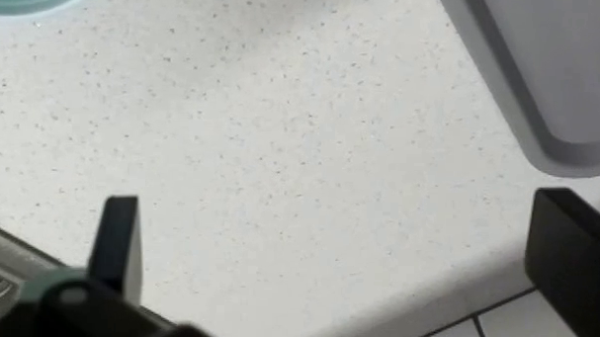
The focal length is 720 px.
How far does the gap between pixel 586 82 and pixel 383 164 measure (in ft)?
0.444

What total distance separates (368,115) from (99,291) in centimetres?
37.0

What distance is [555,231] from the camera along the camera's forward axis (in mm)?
157

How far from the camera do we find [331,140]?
481 mm

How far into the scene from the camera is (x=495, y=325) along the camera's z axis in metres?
0.665

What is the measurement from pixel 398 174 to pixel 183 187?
151 millimetres

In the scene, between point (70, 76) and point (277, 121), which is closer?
point (70, 76)

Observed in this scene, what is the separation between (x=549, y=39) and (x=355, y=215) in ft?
0.597

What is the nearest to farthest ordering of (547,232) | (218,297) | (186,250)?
(547,232)
(186,250)
(218,297)

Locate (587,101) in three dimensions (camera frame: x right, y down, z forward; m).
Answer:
(0.182, -0.044, 0.494)

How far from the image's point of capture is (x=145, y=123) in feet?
1.440

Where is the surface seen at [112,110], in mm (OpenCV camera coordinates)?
(-114, -35, 427)

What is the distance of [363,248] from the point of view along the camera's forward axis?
1.898 feet

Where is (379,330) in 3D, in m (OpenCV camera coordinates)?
(0.069, 0.146, 0.674)

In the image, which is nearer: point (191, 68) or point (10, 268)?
point (191, 68)

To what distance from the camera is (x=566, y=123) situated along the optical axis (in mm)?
505

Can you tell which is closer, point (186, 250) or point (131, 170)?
point (131, 170)

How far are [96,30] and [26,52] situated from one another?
0.140 ft

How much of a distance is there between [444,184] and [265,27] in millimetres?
200

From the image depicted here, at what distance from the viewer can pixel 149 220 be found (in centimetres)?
50.9

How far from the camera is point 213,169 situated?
48.2 centimetres

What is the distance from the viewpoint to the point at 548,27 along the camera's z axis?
0.439m

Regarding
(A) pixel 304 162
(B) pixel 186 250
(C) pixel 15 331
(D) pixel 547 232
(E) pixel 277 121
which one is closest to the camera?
(C) pixel 15 331
